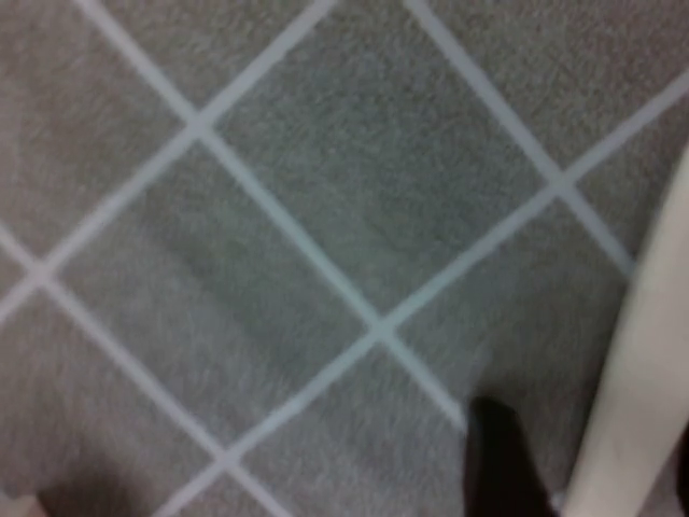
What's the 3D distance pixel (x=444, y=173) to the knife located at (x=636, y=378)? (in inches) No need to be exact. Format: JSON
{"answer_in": 2}
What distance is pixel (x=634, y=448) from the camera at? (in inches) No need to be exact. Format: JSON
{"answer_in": 5}
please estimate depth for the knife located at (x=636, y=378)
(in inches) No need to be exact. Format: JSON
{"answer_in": 5}
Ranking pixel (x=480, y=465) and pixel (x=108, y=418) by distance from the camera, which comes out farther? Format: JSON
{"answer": "pixel (x=108, y=418)"}
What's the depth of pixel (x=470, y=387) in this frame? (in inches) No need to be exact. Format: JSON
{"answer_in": 5}
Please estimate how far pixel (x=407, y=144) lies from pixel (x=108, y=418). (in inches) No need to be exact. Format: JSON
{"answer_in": 3}
